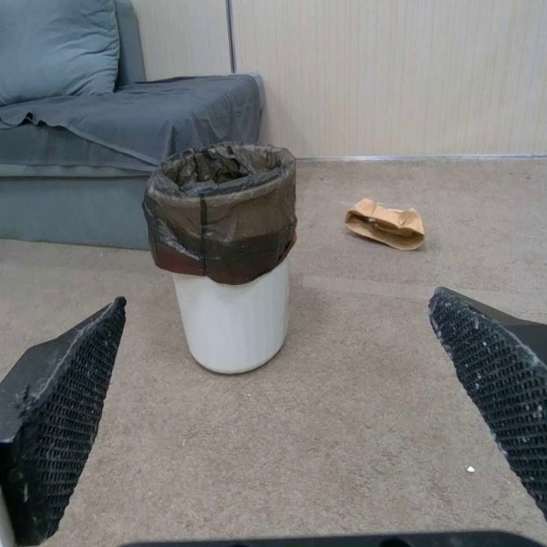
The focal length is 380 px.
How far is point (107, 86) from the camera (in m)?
1.480
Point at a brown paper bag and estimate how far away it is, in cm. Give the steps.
Pixel: (385, 222)
Edge pixels: (345, 215), (424, 233)
Span in the image = sqrt((424 - 345)^2 + (233 - 215)^2) = 81 px
True span ≈ 20.6 cm
Distance from the camera = focal length * true span / span in the image = 380 * 20.6 / 81 = 96.6 cm
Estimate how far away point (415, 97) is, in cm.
137.9
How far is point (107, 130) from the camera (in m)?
1.005
